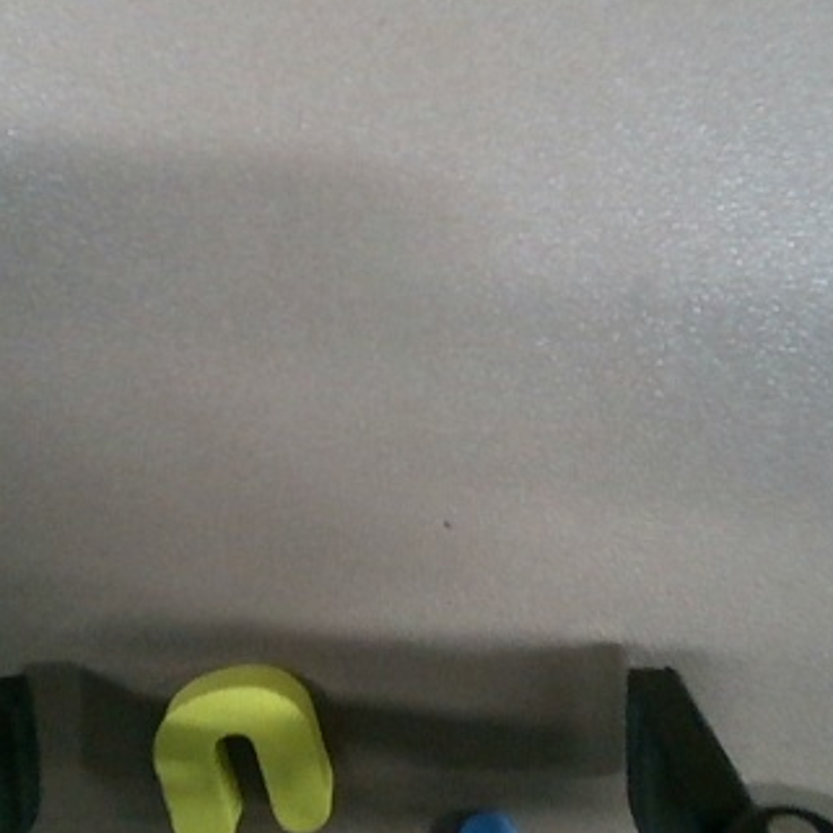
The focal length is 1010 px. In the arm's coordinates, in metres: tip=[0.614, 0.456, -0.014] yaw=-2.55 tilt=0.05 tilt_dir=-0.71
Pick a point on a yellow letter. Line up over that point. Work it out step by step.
Yellow letter: at (242, 701)
Going straight down, the gripper lands at: (334, 686)
Gap right in the picture ≈ -0.011 m
Gap up in the picture ≈ 0.006 m
Picture right, in the arm's axes = (cos(yaw), sin(yaw)) = (cos(-2.55), sin(-2.55)) = (-0.830, -0.558)
Picture up, in the arm's axes = (-sin(yaw), cos(yaw)) = (0.558, -0.830)
Move = gap right × picture right + gap up × picture up = -0.011 × (-0.830, -0.558) + 0.006 × (0.558, -0.830) = (0.012, 0.001) m
Target = tip + move = (0.614, 0.456) + (0.012, 0.001) = (0.626, 0.457) m
Length of the move = √(0.012² + 0.001²) = 0.012 m
Lined up before moving (within 0.02 m)? 0.012 < 0.02, so yes
